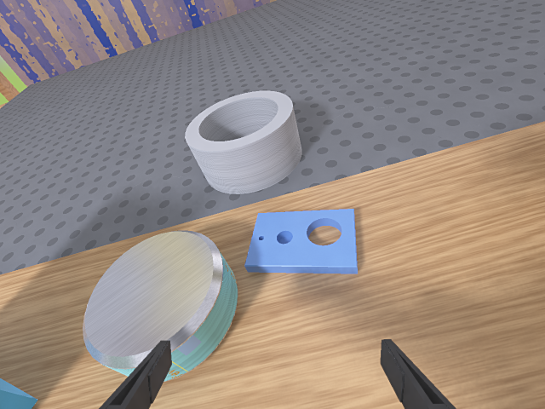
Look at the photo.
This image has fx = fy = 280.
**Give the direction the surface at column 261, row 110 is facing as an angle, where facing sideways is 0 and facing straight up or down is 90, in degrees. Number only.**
0

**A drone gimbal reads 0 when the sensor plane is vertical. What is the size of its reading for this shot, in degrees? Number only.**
43

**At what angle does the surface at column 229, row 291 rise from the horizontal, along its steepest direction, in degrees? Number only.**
90

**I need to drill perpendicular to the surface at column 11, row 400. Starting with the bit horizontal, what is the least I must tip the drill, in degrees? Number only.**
0

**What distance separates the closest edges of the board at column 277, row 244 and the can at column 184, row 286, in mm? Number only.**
9

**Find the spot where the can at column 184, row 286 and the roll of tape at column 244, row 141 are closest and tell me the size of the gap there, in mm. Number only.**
68

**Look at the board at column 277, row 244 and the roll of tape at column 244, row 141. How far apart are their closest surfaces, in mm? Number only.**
36

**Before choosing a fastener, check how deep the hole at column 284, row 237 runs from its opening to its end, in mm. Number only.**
7

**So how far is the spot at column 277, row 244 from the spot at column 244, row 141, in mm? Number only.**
88

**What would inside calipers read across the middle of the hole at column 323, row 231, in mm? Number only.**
24

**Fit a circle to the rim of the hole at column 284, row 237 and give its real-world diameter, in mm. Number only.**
12

